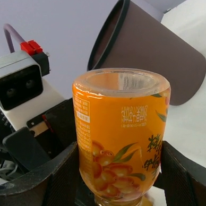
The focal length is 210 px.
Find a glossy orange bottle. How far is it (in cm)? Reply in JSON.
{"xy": [119, 129], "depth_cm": 11.0}
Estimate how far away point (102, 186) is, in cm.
12.6
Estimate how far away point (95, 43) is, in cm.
56.8
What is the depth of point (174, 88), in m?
0.498
